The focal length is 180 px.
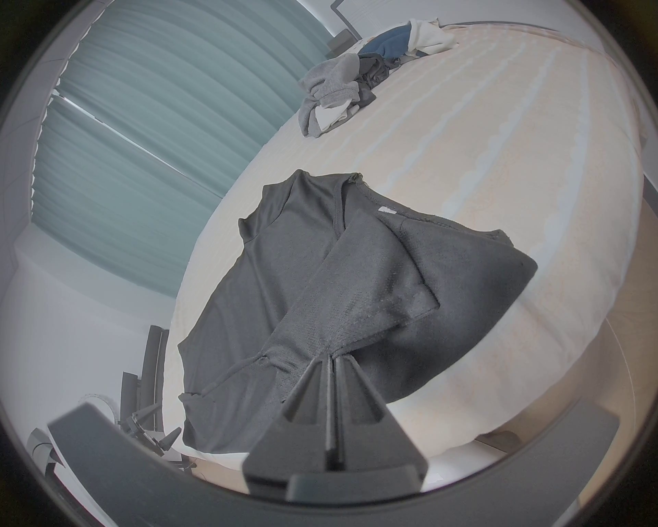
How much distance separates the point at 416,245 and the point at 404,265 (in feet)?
0.054

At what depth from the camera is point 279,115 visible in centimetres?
119.4

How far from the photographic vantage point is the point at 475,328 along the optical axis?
0.077m

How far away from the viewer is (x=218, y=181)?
1.382 meters

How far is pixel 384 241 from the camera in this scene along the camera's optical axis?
12.1cm

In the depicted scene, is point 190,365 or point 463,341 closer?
point 463,341

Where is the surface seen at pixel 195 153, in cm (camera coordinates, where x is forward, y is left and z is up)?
(115.6, 115.0, 95.4)

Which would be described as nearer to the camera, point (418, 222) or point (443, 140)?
point (418, 222)

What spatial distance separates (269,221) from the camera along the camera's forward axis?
0.317 meters

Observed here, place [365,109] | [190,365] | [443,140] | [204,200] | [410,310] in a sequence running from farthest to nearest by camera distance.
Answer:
1. [204,200]
2. [190,365]
3. [365,109]
4. [443,140]
5. [410,310]

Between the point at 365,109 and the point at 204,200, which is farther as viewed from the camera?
the point at 204,200

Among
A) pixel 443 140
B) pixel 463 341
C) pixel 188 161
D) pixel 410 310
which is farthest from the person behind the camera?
pixel 188 161

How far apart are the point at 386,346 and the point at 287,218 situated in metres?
0.235

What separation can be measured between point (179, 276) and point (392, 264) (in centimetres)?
264.9

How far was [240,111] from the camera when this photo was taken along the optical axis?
1.075m

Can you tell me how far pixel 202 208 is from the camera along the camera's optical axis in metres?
1.485

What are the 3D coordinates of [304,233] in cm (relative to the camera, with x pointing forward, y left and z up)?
(22.6, 3.1, 3.9)

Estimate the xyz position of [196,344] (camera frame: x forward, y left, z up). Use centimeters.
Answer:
(34.6, 31.8, -19.6)

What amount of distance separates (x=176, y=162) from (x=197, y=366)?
1749mm

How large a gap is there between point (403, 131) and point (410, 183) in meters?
0.107

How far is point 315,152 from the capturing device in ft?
1.102

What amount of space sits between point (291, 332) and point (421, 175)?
0.187 metres

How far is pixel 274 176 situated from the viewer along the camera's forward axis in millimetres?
452
